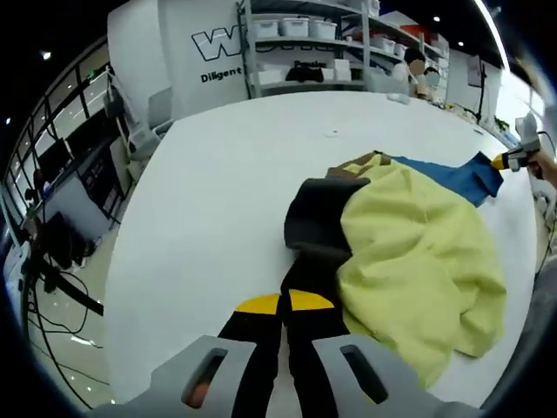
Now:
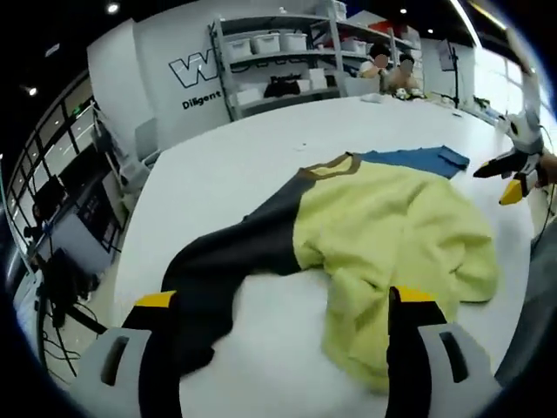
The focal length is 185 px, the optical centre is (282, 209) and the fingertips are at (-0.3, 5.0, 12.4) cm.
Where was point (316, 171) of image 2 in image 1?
[349, 168]
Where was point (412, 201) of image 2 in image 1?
[438, 223]
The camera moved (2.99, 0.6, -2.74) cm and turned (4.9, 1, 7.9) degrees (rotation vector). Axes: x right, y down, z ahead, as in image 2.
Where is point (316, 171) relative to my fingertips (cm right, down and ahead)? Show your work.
Match in image 1: (349, 168)
Lens distortion: too large to triangulate
Depth ≈ 32.6 cm
Right of the camera ≈ 6.1 cm
Down from the camera ≈ -6.9 cm
From the fingertips = (right, down, depth) - fingertips = (6.1, -6.9, 32.6) - (-0.3, 5.0, 12.4) = (6.4, -11.9, 20.2) cm
Between the fingers? no
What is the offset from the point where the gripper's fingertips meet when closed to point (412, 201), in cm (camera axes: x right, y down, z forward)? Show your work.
Match in image 1: (438, 223)
Lens distortion: too large to triangulate
Depth ≈ 23.5 cm
Right of the camera ≈ 20.0 cm
Down from the camera ≈ -1.2 cm
From the fingertips = (right, down, depth) - fingertips = (20.0, -1.2, 23.5) - (-0.3, 5.0, 12.4) = (20.3, -6.2, 11.1) cm
Between the fingers? no
